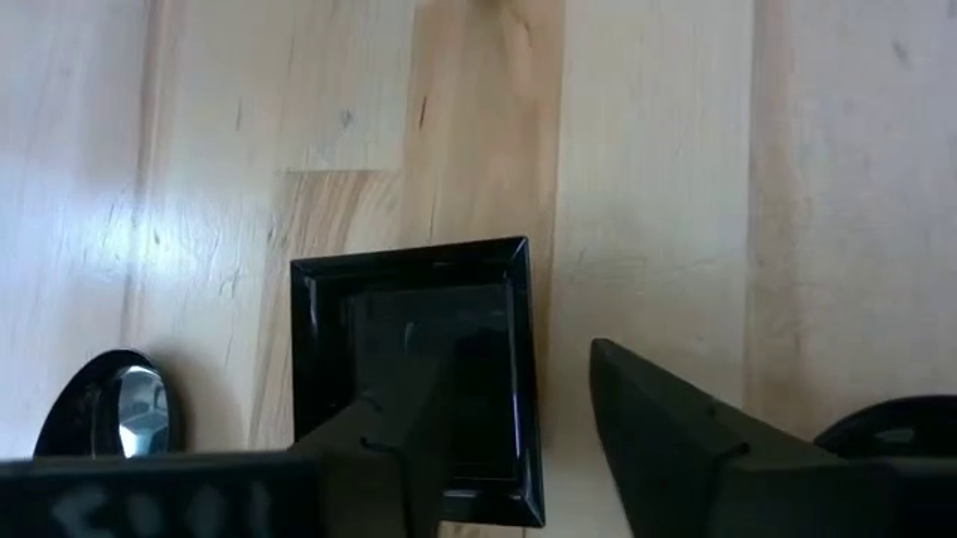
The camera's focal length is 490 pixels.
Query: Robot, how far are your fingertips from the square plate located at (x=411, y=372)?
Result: 1.3in
